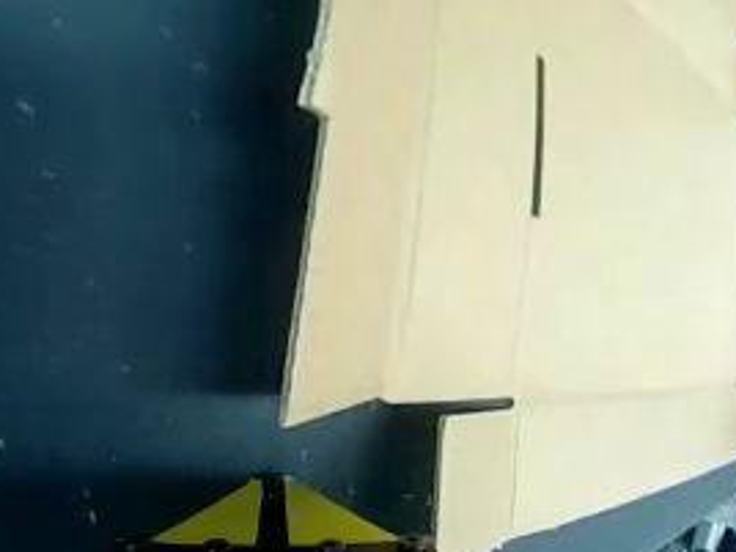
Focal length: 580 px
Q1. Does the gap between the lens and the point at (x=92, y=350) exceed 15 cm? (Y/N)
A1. N

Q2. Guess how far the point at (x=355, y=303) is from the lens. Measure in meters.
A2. About 0.098 m

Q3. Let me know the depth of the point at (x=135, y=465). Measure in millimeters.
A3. About 90 mm

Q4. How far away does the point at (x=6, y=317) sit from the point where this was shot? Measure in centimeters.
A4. About 7.6 cm

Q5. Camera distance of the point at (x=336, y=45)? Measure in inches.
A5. About 3.1 in

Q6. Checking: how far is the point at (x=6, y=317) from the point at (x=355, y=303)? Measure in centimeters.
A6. About 5.7 cm

